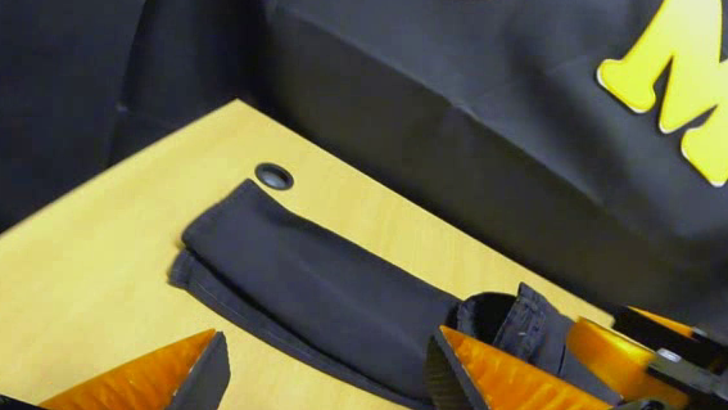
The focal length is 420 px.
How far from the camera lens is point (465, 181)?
0.649 meters

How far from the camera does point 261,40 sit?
23.55 inches

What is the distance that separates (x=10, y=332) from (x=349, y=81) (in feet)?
1.858

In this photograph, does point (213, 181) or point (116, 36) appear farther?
point (116, 36)

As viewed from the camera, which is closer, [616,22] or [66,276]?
[66,276]

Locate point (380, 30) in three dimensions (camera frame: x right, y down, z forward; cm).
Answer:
(2.8, -29.3, 55.9)

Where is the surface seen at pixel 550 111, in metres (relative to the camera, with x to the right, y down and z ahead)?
(0.287, -0.157, 0.568)

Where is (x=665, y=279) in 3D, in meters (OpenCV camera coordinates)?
(0.637, 0.191, 0.685)

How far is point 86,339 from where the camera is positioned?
0.226 m

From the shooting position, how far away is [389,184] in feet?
2.246

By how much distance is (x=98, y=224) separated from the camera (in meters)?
0.312

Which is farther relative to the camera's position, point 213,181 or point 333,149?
point 333,149

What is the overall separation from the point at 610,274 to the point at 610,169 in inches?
10.13

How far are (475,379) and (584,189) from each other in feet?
2.013

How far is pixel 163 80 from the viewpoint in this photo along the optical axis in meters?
0.661

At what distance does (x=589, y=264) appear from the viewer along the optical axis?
693 mm

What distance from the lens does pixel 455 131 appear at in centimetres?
61.1

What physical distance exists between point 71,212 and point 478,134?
0.550 m

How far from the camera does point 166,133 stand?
719 millimetres

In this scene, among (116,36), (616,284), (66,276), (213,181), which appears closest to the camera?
(66,276)

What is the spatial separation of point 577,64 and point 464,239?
37.0 centimetres

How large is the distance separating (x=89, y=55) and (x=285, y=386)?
663mm

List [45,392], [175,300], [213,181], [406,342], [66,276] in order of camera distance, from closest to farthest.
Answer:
[45,392], [66,276], [175,300], [406,342], [213,181]
